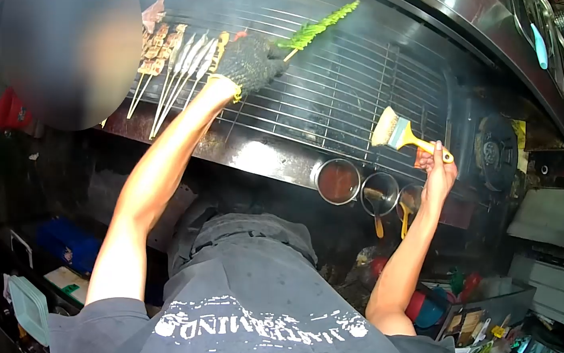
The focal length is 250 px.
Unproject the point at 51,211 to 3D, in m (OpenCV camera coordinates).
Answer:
(-1.642, 0.260, 1.163)

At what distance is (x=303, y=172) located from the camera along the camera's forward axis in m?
0.771

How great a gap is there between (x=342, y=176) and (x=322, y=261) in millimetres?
855

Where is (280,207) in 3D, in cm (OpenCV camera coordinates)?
(-0.8, 19.4, 154.1)

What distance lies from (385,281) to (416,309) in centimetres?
141.8

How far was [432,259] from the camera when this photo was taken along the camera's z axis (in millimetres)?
1570

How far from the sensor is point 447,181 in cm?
41.0

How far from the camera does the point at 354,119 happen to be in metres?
0.675

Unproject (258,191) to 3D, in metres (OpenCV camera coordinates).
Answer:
(-0.145, 0.092, 1.506)

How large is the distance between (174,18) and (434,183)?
822 mm

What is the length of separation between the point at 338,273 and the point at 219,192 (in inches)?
38.75

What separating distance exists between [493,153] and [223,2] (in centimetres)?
89.5

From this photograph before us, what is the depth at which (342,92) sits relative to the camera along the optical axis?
59.7 centimetres

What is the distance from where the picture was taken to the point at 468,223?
86.2 cm

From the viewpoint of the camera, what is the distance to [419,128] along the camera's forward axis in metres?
0.610

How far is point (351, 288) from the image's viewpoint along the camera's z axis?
1571mm

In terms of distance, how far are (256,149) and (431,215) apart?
0.516 m

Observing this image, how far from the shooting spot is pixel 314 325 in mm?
266
